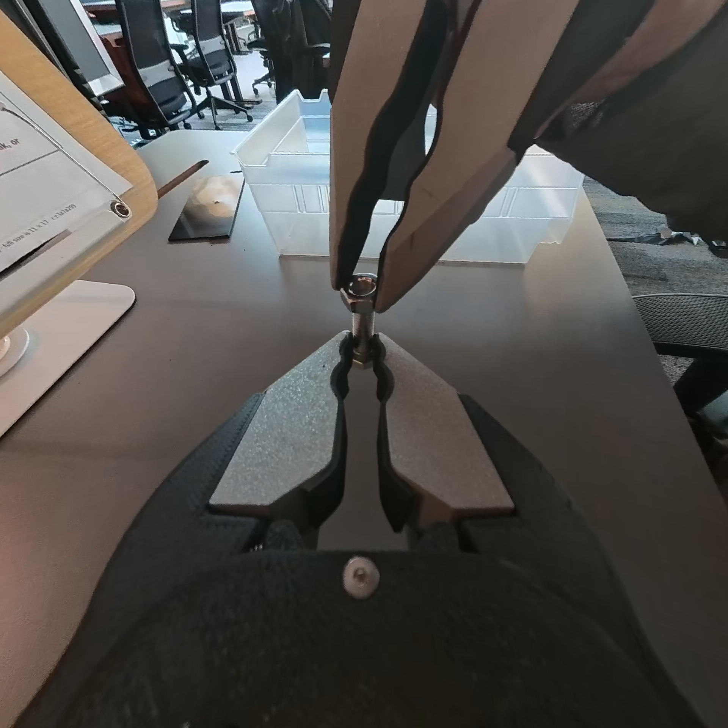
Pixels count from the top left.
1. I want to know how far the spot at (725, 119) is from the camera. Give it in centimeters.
It's about 13.9 cm away.
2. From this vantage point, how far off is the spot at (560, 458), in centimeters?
Somewhere near 19.1 cm.
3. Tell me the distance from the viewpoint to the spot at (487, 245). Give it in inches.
It's about 11.9 in away.
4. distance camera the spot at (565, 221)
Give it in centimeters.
About 27.1 cm from the camera.
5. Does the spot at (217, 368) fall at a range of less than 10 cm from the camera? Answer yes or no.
No
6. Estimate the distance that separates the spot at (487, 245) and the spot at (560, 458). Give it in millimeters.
About 208 mm, straight-line.
